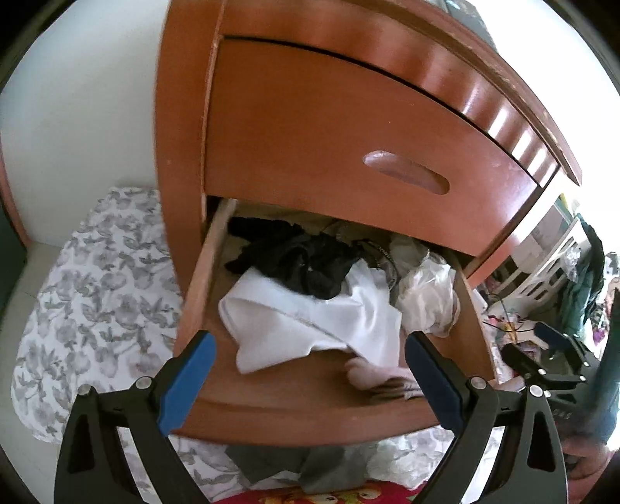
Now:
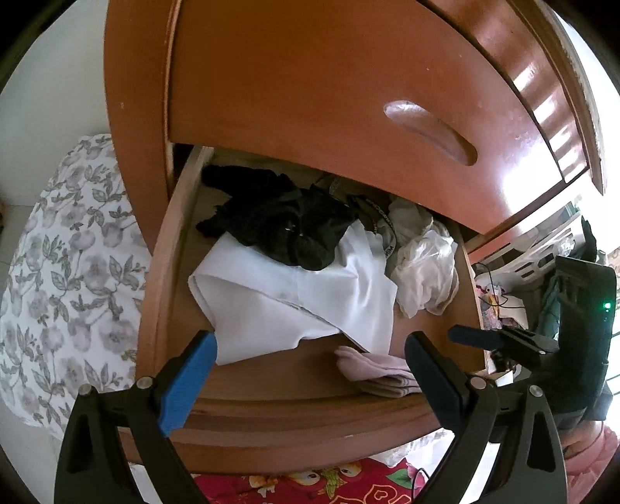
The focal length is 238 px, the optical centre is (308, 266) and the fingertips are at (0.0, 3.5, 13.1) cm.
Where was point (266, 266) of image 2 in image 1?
[283, 292]
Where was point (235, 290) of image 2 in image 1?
[258, 311]
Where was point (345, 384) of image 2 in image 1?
[355, 394]
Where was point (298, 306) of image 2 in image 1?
[310, 323]
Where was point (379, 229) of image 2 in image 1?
[382, 266]
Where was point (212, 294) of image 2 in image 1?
[237, 316]
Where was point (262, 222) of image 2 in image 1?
[279, 258]
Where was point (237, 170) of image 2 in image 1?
[257, 221]
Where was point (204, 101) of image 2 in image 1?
[231, 163]
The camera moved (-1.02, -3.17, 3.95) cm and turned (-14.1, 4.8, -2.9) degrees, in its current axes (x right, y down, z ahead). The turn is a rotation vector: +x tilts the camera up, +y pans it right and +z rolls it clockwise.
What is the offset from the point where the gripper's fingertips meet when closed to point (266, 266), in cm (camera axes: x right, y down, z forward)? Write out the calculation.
Same point in image 1: (283, 292)
Lens distortion: small
With the camera's turn undone = (283, 292) rotated by (14.1, -4.8, 2.9) degrees = (263, 231)
Parallax in y = 231 - 266 = -35 px
Pixels from centre = 231 - 266 = -35 px
Depth = (focal length × move down - pixels from centre × move ahead) / parallax = (238 × (-3.17) - (-35) × 3.95) / (-35) = (-754.46 - (-138.25)) / (-35) = -616.21 / (-35) = 17.6 cm
Right of the camera = (x - centre x) × depth / focal length = (266 - 308) × 17.6 / 238 = -3.1 cm
Down from the camera = (y - centre y) × depth / focal length = (266 - 266) × 17.6 / 238 = 0.0 cm
Offset = (right, down, depth) - fingertips = (-3.1, 0.0, 17.6) - (0.0, 3.5, 13.1) = (-3.1, -3.5, 4.5) cm
Between the fingers? no
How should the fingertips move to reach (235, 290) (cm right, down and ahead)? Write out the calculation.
Same point in image 1: (258, 311)
Lens distortion: small
With the camera's turn undone = (258, 311) rotated by (14.1, -4.8, 2.9) degrees = (237, 249)
Parallax in y = 249 - 290 = -41 px
Pixels from centre = 249 - 266 = -17 px
Depth = (focal length × move down - pixels from centre × move ahead) / parallax = (238 × (-3.17) - (-17) × 3.95) / (-41) = (-754.46 - (-67.15)) / (-41) = -687.31 / (-41) = 16.8 cm
Right of the camera ≈ -5.4 cm
Down from the camera ≈ 1.8 cm
Offset = (right, down, depth) - fingertips = (-5.4, 1.8, 16.8) - (0.0, 3.5, 13.1) = (-5.4, -1.7, 3.7) cm
Between the fingers? no
